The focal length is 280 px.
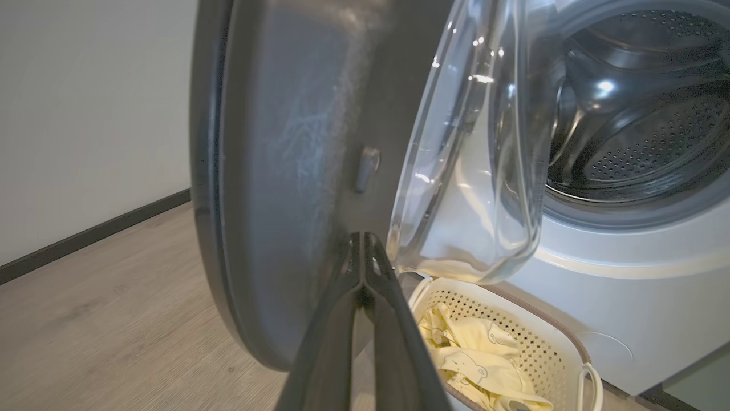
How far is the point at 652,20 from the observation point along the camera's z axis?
0.320m

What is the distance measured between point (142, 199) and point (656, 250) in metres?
1.153

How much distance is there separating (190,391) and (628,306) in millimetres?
778

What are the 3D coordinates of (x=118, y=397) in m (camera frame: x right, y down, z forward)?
(-0.432, 0.349, 0.466)

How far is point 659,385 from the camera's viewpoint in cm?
48.4

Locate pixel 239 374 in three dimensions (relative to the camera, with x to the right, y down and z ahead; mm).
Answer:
(-235, 332, 524)

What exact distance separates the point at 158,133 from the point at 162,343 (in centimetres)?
53.8

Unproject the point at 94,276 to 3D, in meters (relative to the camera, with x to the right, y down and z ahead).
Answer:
(-0.660, 0.190, 0.660)

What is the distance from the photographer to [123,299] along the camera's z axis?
0.619m

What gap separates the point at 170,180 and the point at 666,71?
1100mm

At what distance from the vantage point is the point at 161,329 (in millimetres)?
575

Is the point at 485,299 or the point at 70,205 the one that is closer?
the point at 485,299

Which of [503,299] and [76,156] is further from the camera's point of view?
[76,156]

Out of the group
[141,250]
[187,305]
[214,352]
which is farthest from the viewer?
[141,250]

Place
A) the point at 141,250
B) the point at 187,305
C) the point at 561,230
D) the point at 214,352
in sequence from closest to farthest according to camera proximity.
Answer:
the point at 561,230 < the point at 214,352 < the point at 187,305 < the point at 141,250

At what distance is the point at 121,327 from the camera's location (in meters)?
0.569

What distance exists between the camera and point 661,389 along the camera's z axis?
48.7 centimetres

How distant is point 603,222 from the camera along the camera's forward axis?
0.444m

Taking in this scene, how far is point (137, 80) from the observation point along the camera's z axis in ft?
2.230

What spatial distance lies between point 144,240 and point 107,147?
26.4 cm

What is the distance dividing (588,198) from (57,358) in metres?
1.008

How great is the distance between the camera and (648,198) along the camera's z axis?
1.310 feet

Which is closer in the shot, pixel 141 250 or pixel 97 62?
pixel 97 62
